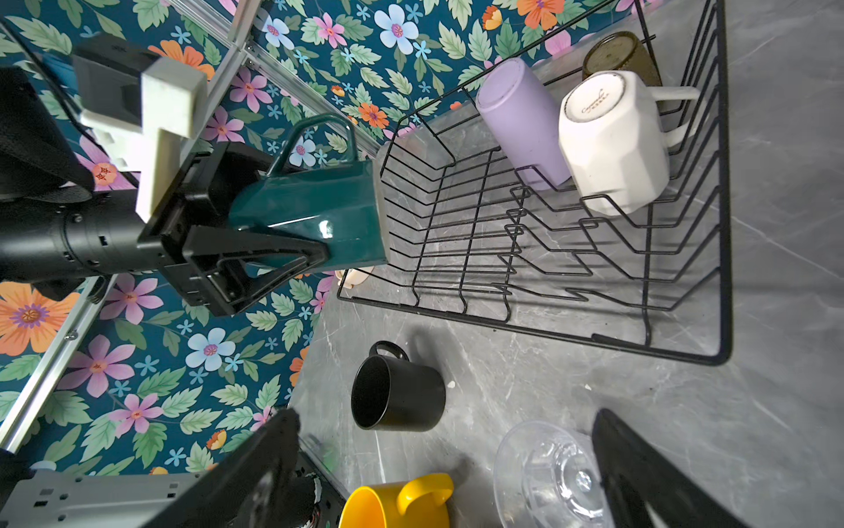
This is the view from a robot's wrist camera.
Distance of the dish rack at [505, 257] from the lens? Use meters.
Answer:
Approximately 0.416 meters.
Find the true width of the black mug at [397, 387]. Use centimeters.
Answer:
Approximately 12.2 centimeters.
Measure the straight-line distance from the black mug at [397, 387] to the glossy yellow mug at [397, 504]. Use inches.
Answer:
Approximately 4.0 inches.
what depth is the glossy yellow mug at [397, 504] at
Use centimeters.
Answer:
Approximately 29.3 centimeters.
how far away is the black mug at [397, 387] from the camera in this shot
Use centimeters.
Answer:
Approximately 34.7 centimeters.
